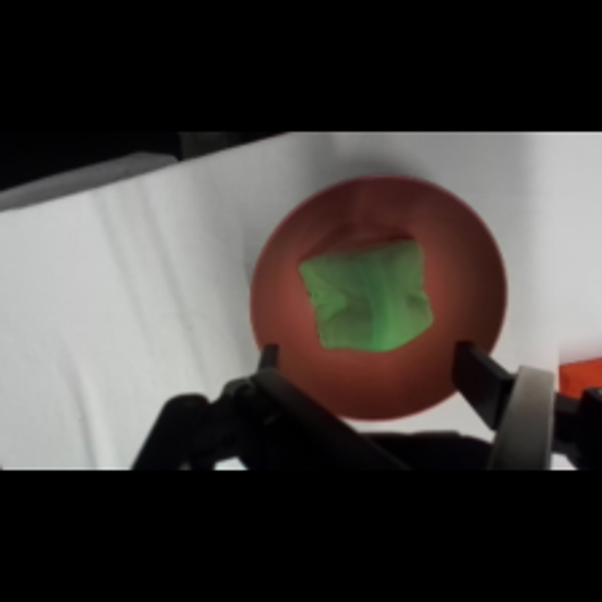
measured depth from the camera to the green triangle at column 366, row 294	24.1 cm
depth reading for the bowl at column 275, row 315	25.1 cm
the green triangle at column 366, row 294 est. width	8.7 cm
